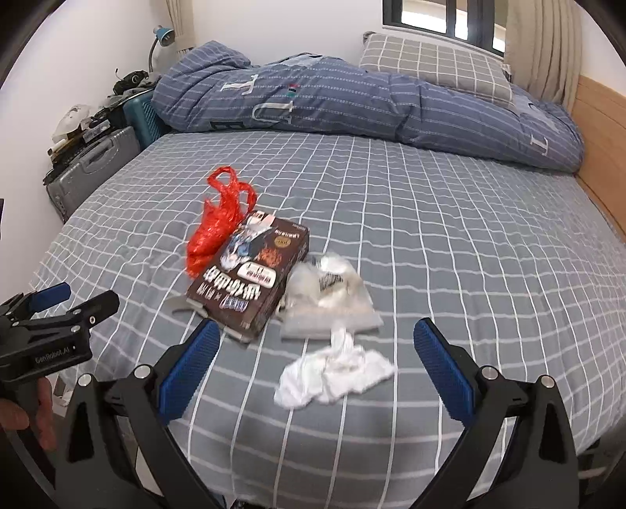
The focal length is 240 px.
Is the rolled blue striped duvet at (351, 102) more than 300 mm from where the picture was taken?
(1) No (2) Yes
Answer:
2
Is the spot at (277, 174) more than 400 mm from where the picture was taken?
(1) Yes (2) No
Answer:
1
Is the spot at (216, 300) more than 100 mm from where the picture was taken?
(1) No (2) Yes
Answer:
2
